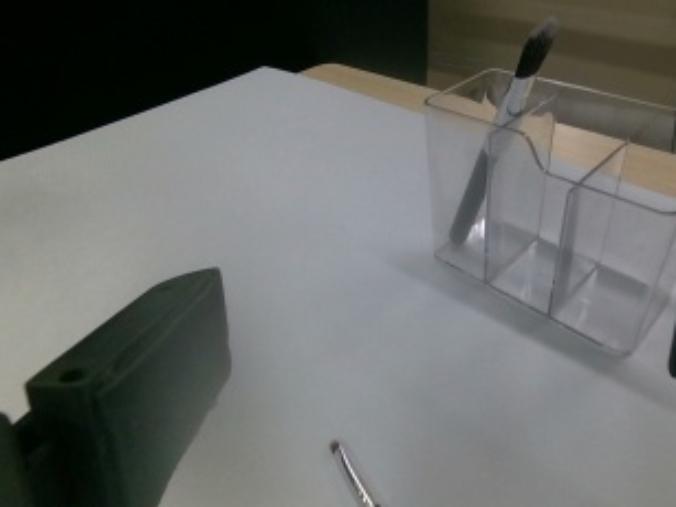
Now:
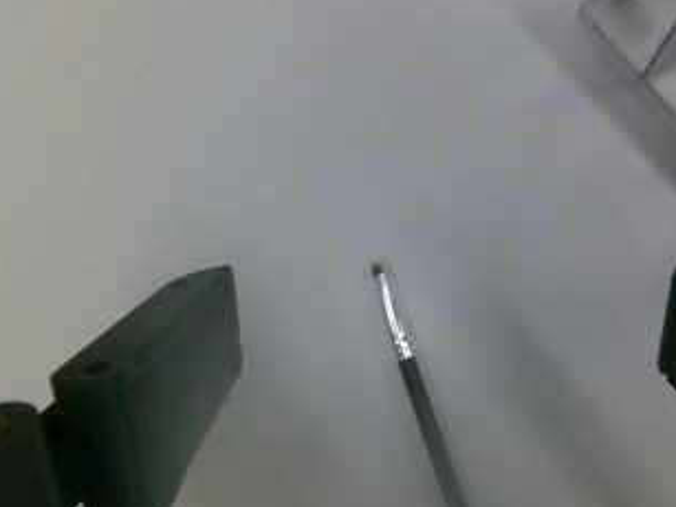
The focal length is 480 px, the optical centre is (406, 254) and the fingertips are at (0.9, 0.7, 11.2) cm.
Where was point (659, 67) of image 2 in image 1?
[492, 274]
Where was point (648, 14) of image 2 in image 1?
[473, 248]
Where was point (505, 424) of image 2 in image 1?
out of view
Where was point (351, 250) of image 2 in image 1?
[313, 433]
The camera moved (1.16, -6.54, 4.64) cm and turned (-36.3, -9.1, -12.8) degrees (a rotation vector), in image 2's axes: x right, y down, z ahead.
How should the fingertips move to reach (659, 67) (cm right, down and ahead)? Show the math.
Match in image 1: (492, 274)
Lens distortion: small
Corrected for the turn = (492, 274) rotated by (36.3, 9.1, 12.8) degrees = (633, -37)
Parallax in y = -37 − 67 = -104 px
Pixels from centre = -37 − 254 = -291 px
Depth = (focal length × move down − pixels from centre × move ahead) / parallax = (480 × (-6.54) − (-291) × 4.64) / (-104) = (-3139.2 − (-1350.24)) / (-104) = -1788.96 / (-104) = 17.2 cm
Right of the camera = (x − centre x) × depth / focal length = (659 − 406) × 17.2 / 480 = 9.1 cm
Down from the camera = (y − centre y) × depth / focal length = (67 − 254) × 17.2 / 480 = -6.7 cm
Offset = (right, down, depth) − fingertips = (9.1, -6.7, 17.2) − (0.9, 0.7, 11.2) = (8.2, -7.4, 6.0) cm
Would the fingertips close on that exact spot? no
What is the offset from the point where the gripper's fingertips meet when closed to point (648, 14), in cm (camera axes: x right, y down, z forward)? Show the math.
Match in image 1: (473, 248)
Lens distortion: small
Corrected for the turn = (473, 248) rotated by (36.3, 9.1, 12.8) degrees = (623, -81)
Parallax in y = -81 − 14 = -95 px
Pixels from centre = -81 − 254 = -335 px
Depth = (focal length × move down − pixels from centre × move ahead) / parallax = (480 × (-6.54) − (-335) × 4.64) / (-95) = (-3139.2 − (-1554.4)) / (-95) = -1584.8 / (-95) = 16.7 cm
Right of the camera = (x − centre x) × depth / focal length = (648 − 406) × 16.7 / 480 = 8.4 cm
Down from the camera = (y − centre y) × depth / focal length = (14 − 254) × 16.7 / 480 = -8.3 cm
Offset = (right, down, depth) − fingertips = (8.4, -8.3, 16.7) − (0.9, 0.7, 11.2) = (7.5, -9.0, 5.5) cm
Would the fingertips close on that exact spot? no
